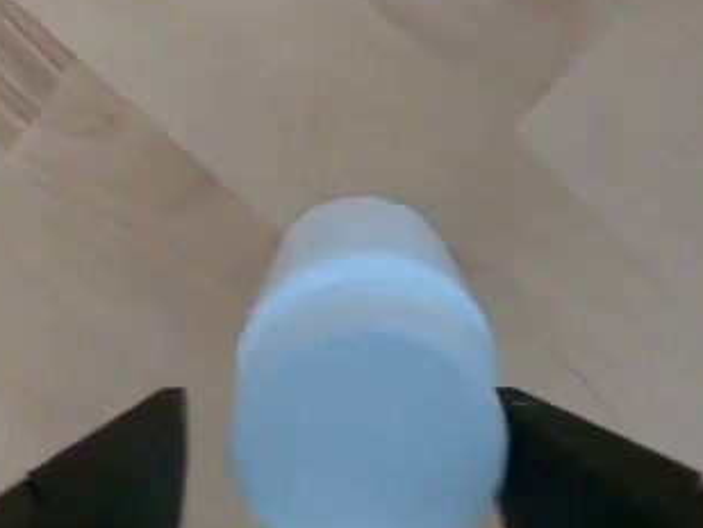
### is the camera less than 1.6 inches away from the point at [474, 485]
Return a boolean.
false

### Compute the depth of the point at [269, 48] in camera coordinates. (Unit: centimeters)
15.3 centimeters

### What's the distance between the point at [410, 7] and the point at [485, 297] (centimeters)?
6.3 centimeters

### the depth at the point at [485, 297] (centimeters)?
16.7 centimeters

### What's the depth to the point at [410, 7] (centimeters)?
15.1 centimeters

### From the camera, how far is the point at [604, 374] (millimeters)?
173 millimeters

